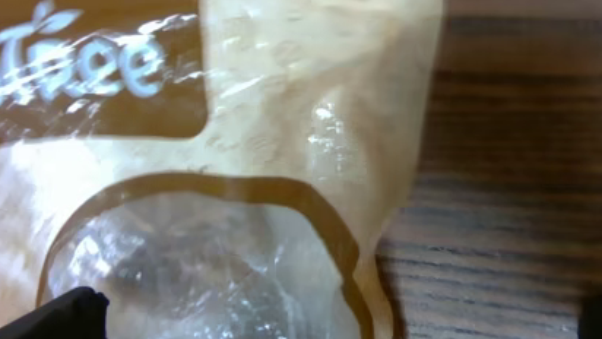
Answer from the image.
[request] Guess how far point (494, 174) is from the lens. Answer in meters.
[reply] 0.095 m, roughly.
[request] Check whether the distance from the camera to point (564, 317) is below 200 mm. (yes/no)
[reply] Yes.
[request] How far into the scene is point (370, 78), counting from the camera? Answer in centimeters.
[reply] It's about 9.3 cm away.
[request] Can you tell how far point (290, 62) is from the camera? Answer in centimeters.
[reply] About 9.4 cm.
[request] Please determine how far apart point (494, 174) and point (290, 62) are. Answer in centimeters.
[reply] Best guess: 4.8 cm.
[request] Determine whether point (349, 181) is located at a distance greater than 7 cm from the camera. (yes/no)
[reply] Yes.
